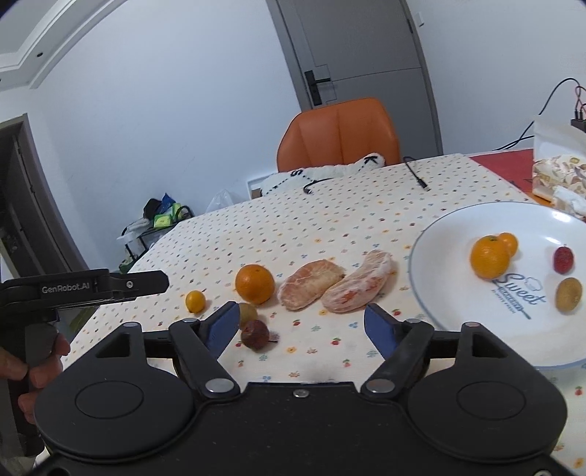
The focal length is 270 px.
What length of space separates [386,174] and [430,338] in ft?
1.628

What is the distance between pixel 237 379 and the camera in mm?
197

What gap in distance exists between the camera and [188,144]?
1734mm

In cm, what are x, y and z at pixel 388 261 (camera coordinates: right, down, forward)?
(8.3, 2.0, 25.1)

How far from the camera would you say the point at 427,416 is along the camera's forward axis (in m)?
0.043

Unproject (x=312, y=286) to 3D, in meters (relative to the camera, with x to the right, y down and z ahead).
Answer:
(0.011, 0.044, 0.262)

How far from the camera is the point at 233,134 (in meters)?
1.699

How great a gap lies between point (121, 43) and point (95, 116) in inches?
25.54

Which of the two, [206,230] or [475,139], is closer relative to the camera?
[206,230]

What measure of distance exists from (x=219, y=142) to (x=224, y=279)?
163.1cm

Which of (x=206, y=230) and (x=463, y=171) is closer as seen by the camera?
(x=463, y=171)

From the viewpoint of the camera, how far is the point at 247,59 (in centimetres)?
145.2

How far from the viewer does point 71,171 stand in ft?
5.978

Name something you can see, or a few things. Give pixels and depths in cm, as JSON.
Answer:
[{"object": "small yellow-orange kumquat", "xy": [195, 300], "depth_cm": 29.0}, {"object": "white round plate", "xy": [432, 234], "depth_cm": 23.5}, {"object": "brownish-green kiwi-like fruit", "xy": [248, 315], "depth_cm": 23.9}, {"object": "worktop", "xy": [293, 227], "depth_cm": 42.5}, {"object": "dark red wrinkled fruit", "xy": [255, 333], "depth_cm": 21.5}]

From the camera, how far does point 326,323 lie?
0.756 ft

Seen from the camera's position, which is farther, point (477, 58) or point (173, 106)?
point (173, 106)

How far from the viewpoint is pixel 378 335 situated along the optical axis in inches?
4.38

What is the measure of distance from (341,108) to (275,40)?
3.086 feet
